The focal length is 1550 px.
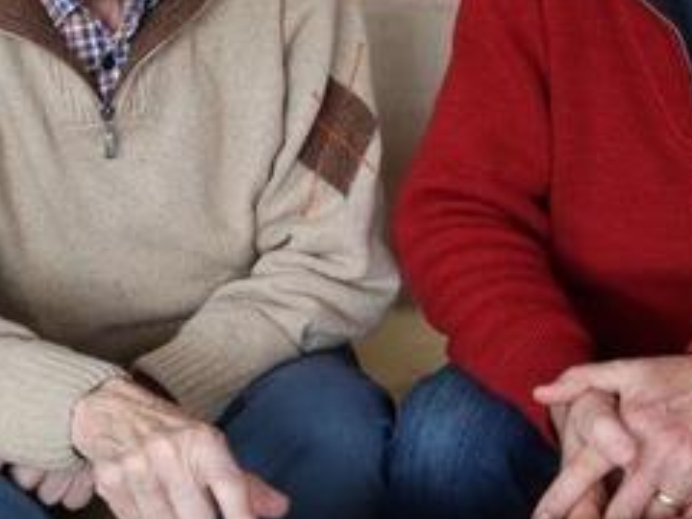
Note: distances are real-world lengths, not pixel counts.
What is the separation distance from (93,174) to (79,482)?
1.00ft

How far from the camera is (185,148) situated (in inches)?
57.9

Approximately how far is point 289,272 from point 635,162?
0.34m

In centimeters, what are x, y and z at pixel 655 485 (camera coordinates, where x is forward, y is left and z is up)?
(116, -23, -16)

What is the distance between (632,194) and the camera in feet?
4.51

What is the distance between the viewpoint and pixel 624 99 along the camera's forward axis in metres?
1.37

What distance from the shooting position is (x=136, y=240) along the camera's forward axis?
4.87ft

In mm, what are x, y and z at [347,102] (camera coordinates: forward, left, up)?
(1524, -1, 155)

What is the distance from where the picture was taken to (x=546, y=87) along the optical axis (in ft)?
4.64

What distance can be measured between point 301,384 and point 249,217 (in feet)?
0.60

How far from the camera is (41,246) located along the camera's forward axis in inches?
57.9

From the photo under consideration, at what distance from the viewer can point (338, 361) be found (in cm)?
149

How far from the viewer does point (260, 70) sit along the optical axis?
1.49 metres

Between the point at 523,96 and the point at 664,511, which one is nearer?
the point at 664,511

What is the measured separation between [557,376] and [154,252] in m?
0.43

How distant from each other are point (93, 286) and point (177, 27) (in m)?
0.26

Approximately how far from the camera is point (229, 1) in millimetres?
1489

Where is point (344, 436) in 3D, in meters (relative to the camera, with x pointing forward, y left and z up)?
(1.37, 0.00, -0.15)

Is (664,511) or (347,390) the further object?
(347,390)

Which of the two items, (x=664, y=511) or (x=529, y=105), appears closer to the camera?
(x=664, y=511)

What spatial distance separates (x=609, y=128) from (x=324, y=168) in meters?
0.28
